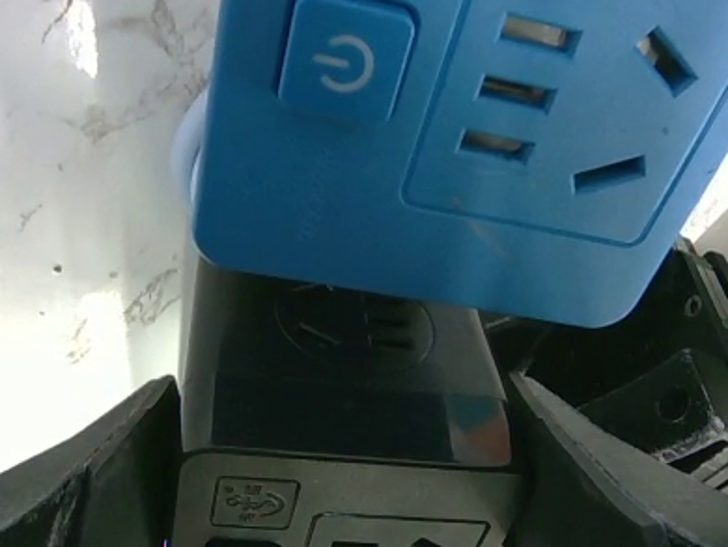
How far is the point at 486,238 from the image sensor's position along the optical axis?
0.331 feet

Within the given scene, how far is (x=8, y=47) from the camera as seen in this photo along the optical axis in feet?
0.53

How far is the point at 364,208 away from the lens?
0.317 ft

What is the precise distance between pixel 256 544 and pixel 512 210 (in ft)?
0.22

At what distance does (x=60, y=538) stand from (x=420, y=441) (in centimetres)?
5.5

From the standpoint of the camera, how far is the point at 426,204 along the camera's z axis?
0.10 metres

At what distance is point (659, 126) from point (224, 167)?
55mm

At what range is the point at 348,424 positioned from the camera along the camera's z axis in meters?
0.11

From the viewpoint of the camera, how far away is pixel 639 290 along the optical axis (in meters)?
0.11

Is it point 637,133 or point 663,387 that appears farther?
point 663,387

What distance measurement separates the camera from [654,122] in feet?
0.30

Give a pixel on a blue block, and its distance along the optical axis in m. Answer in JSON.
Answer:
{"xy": [529, 75], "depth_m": 0.088}

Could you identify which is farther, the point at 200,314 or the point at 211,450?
the point at 200,314

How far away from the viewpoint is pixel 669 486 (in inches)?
3.53

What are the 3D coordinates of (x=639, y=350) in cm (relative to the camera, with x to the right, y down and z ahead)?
(7.3, 2.0, 19.5)

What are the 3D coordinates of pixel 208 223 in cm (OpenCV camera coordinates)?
(-2.1, -0.7, 9.6)

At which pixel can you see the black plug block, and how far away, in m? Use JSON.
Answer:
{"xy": [342, 514], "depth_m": 0.115}

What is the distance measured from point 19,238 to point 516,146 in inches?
5.22
